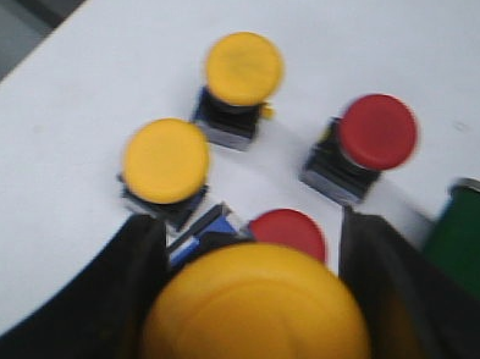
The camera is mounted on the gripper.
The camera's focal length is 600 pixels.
* **the yellow button seen at (166,155) grasp width (cm):** 3.6
